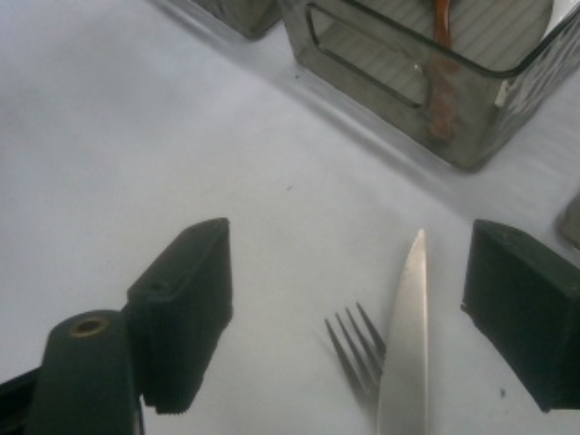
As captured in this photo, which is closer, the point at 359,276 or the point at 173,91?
the point at 359,276

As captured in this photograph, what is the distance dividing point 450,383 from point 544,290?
0.125 metres

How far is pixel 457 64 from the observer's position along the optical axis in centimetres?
15.4

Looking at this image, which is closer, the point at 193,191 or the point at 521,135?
the point at 521,135

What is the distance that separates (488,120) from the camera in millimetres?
169

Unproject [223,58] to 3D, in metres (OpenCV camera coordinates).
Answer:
(-0.049, -0.118, 0.295)

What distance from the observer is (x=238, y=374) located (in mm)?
199

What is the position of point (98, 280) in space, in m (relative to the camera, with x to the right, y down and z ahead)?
(-0.114, 0.037, 0.242)

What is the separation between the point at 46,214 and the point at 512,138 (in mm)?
298

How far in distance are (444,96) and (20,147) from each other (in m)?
0.302

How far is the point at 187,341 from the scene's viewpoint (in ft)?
0.231

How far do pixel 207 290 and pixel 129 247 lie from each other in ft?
0.604

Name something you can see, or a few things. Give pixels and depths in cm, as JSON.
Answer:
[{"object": "knife", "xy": [405, 334], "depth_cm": 18.3}]

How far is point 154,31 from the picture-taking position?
12.87 inches

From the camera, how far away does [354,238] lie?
0.214m

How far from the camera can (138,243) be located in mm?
245

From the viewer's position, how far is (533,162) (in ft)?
0.679

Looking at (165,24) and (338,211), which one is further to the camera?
(165,24)
